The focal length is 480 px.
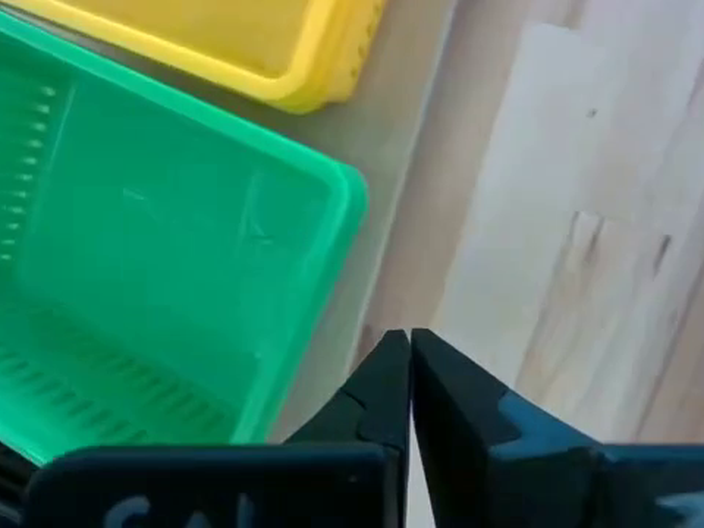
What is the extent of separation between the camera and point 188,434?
17.0 centimetres

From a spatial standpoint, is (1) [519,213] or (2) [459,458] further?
(1) [519,213]

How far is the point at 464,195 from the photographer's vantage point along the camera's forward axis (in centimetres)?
21.2

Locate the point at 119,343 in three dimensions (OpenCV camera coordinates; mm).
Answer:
(-98, 34, 200)

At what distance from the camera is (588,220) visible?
7.82 inches

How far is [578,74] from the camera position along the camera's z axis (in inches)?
7.67

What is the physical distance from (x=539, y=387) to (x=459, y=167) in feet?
0.34

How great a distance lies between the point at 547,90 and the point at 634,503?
0.20m

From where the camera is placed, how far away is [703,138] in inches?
7.27

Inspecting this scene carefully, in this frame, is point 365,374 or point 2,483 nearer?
point 365,374

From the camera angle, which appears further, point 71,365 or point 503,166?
point 503,166

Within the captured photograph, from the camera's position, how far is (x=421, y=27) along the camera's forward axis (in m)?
0.17

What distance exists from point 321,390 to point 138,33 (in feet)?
0.47

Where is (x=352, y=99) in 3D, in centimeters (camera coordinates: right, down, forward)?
(0.0, -6.3, 18.1)

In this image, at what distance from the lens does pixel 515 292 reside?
0.21 meters

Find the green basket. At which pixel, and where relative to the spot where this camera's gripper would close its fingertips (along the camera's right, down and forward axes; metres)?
(110, 295), offset (-0.115, -0.007, 0.094)

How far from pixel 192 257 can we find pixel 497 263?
0.13 m

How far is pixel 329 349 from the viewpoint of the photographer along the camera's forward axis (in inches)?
7.89
